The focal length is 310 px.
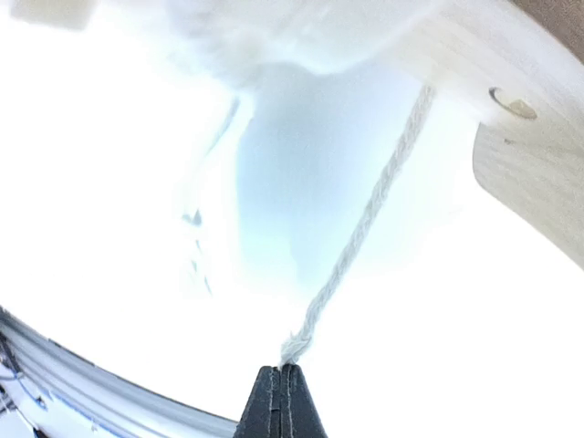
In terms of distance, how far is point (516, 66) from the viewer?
80mm

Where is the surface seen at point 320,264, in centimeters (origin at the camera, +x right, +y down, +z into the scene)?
(1.4, 1.8, 12.3)

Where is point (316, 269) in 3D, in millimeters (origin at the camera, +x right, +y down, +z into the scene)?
(12, 20, 124)

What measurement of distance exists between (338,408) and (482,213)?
4.78 inches

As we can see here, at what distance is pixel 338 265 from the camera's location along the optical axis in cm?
12.1

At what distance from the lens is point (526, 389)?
0.11m

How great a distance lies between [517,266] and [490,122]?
0.188 ft

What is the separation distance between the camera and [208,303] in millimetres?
148

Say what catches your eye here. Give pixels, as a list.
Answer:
- white cord [365, 228]

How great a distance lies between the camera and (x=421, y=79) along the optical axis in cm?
9.2

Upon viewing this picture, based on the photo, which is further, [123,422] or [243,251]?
[123,422]

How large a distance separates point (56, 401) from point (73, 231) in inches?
11.46

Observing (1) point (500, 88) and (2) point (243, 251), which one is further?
(2) point (243, 251)

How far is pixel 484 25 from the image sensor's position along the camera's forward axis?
0.258 feet

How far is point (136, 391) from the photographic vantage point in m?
0.20

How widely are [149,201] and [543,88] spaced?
0.17m

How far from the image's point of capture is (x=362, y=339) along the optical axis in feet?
0.42

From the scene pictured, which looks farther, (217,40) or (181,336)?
(181,336)
